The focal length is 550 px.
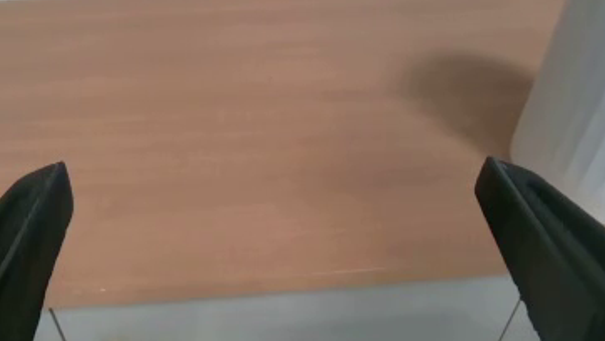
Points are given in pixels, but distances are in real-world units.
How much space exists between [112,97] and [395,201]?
320mm

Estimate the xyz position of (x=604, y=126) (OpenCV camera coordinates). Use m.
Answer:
(0.208, -0.030, 0.403)

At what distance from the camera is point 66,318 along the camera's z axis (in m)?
0.365

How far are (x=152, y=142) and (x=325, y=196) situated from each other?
0.176 meters

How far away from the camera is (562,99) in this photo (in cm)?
42.5

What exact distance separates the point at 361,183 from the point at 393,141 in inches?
2.87

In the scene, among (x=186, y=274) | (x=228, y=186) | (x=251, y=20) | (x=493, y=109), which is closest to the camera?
(x=186, y=274)

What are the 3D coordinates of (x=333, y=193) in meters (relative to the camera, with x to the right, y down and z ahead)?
(0.025, 0.020, 0.470)

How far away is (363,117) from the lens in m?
0.564

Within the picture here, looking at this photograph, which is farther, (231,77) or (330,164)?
(231,77)

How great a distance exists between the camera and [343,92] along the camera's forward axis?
0.600 meters

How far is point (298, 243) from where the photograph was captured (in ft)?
1.385

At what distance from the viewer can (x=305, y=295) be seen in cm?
39.1

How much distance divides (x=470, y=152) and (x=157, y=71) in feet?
1.152

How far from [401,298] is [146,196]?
0.225 meters

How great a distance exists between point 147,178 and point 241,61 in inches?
9.04

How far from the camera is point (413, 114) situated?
0.571 meters

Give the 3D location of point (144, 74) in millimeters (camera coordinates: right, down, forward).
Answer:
(-183, -111, 613)

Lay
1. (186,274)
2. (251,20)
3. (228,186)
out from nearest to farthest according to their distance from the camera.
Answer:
1. (186,274)
2. (228,186)
3. (251,20)

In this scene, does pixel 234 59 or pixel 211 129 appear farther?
pixel 234 59

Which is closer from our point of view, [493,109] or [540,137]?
[540,137]

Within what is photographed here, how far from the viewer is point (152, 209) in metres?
0.440

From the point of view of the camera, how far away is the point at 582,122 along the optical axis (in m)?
0.414
